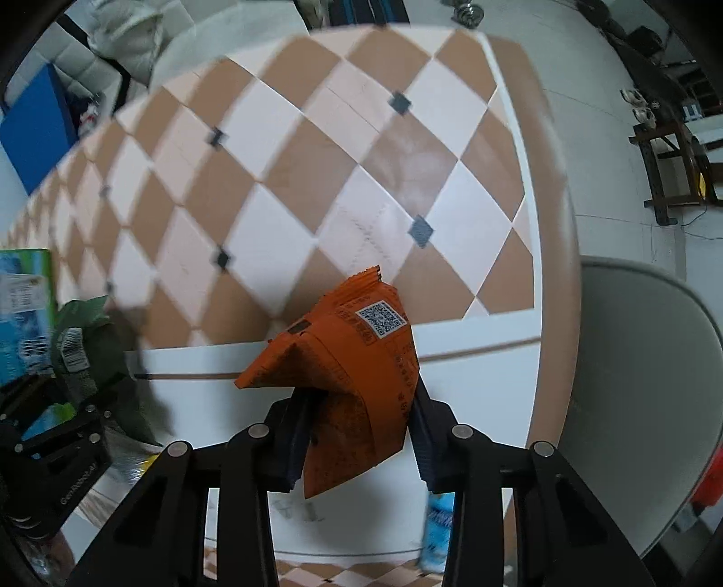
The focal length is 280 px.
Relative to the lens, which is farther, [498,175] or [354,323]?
[498,175]

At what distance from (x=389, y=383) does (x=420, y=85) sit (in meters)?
0.20

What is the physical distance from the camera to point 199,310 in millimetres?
180

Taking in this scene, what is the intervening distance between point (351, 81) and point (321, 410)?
210mm

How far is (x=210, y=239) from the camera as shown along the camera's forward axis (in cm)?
17.0

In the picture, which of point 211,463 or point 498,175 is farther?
point 498,175

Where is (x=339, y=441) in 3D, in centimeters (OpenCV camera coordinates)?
(-0.6, 4.5, 8.8)

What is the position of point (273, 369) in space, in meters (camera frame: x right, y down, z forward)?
(-0.026, 0.018, 0.081)

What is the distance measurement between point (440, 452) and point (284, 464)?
0.04 meters

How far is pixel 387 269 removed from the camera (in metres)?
0.17

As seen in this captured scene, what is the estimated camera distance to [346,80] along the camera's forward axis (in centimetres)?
14.9

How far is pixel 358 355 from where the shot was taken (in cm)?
8.2

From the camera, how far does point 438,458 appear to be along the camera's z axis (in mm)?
63

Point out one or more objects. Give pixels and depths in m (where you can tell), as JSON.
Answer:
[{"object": "orange snack packet", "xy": [357, 361], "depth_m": 0.081}, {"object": "checked tablecloth", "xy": [316, 154]}, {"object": "grey chair", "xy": [642, 389]}]

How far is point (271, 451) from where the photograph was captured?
0.218ft

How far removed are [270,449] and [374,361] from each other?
4.1 cm

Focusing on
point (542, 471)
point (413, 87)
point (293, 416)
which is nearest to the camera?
point (542, 471)

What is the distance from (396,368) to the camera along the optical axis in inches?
3.41
